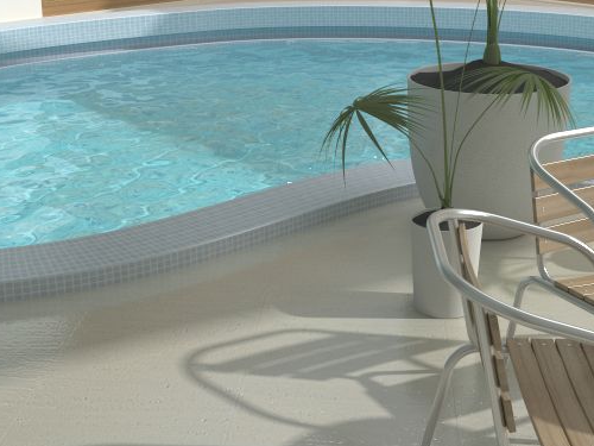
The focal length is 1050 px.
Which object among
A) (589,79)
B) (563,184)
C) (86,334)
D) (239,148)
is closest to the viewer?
(563,184)

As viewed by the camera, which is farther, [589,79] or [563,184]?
[589,79]

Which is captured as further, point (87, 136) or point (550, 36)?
point (550, 36)

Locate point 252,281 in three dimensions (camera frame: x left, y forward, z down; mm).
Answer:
(169, 3985, 217)

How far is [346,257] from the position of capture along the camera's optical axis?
4.21 meters

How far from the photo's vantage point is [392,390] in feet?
10.5

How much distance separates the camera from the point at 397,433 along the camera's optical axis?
117 inches

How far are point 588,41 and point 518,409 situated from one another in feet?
23.6

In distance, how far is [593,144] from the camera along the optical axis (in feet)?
21.9

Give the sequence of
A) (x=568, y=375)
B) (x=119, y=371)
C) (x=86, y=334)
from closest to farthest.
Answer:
(x=568, y=375) < (x=119, y=371) < (x=86, y=334)

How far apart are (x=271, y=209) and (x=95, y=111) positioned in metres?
3.53

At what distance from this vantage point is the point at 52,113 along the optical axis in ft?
25.0

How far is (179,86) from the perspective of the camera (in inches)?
332

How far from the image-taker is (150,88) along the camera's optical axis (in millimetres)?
8372

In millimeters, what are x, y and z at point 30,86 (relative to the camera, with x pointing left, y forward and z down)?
(2188, 8511, -1119)

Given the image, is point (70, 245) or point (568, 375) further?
point (70, 245)

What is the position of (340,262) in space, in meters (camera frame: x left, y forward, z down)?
(-0.17, 4.16, 0.15)

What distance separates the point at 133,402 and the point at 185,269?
1030mm

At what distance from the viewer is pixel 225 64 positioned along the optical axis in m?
9.26

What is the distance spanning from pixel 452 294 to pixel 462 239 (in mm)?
1172

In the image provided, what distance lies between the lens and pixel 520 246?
170 inches

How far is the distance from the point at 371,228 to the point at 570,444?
2322 millimetres

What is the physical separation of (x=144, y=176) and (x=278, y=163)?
0.82 metres
